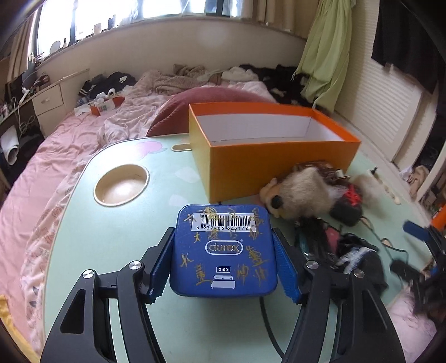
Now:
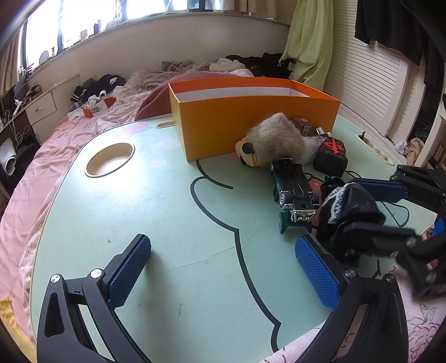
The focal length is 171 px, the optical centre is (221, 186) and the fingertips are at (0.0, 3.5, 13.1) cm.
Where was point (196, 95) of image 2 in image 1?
[218, 123]
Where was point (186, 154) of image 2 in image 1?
[210, 197]
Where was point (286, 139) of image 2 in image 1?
[318, 203]
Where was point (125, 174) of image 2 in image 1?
[140, 209]
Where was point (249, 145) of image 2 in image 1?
[279, 200]
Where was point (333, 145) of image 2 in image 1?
[352, 193]
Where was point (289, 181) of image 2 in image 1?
[312, 240]
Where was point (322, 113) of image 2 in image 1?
[344, 155]
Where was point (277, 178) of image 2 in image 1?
[301, 236]
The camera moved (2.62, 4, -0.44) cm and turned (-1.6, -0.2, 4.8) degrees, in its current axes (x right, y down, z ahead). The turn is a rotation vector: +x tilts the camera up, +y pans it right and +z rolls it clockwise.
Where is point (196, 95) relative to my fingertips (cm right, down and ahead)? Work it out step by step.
Same point in image 1: (218, 123)
Lens distortion: too large to triangulate
Estimated depth ≈ 24.3 cm
Right of the camera ≈ -4.0 cm
Down from the camera ≈ -14.5 cm
From the fingertips = (right, down, depth) - fingertips = (-4.0, -14.5, 24.3) - (0.0, 3.5, 13.1) = (-4.0, -18.0, 11.2) cm
Is that point where the fingertips would close? no
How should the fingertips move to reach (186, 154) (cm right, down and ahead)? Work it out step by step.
Same point in image 1: (210, 197)
Lens distortion: small
Corrected for the turn = (210, 197) rotated by (1.6, 0.2, -4.8) degrees = (211, 193)
Shift in y = 193 - 154 = 39 px
Pixels from centre = 193 - 186 = 7 px
Depth = (focal length · move down - pixels from centre · move ahead) / shift = (171 · 4 - 7 · (-0.44)) / 39 = (684 - (-3.08)) / 39 = 687.08 / 39 = 17.6 cm
Right of the camera = (x - centre x) · depth / focal length = (186 - 221) · 17.6 / 171 = -3.6 cm
Down from the camera = (y - centre y) · depth / focal length = (154 - 186) · 17.6 / 171 = -3.3 cm
From the fingertips = (right, down, depth) - fingertips = (-3.6, -3.3, 17.6) - (0.0, 3.5, 13.1) = (-3.6, -6.8, 4.5) cm
Is that point where the fingertips would close? no
